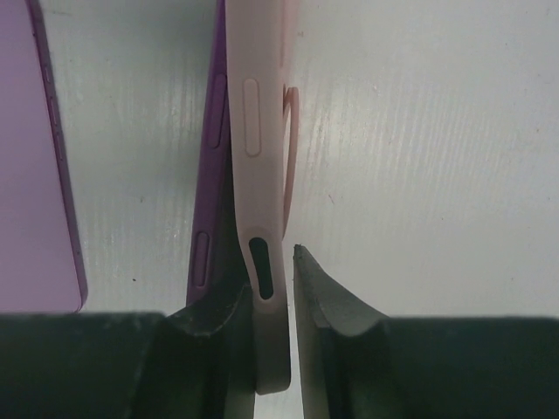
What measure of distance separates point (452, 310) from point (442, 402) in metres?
0.20

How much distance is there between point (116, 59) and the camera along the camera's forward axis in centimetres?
13.7

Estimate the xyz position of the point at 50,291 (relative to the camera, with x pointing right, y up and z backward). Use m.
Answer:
(-0.111, -0.038, -0.163)

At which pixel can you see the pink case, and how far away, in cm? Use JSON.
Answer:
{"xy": [255, 148], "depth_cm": 8.5}

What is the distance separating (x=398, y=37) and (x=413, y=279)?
12.5 cm

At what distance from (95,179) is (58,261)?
1.76 inches

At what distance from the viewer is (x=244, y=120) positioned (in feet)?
0.27

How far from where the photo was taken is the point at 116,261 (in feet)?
0.54

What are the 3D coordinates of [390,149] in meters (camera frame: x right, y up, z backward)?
(0.053, 0.031, -0.164)

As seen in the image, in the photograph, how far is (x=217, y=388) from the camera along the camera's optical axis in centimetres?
5.7

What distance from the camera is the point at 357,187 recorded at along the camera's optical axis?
0.554 feet

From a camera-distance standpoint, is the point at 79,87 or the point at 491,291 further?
the point at 491,291

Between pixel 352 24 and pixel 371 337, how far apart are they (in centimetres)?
14.4

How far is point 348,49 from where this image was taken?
147mm

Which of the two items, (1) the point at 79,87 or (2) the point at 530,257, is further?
(2) the point at 530,257

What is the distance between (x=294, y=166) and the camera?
16.1 centimetres

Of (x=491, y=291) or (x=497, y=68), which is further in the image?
(x=491, y=291)

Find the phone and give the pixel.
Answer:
(219, 157)

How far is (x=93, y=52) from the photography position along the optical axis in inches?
5.30
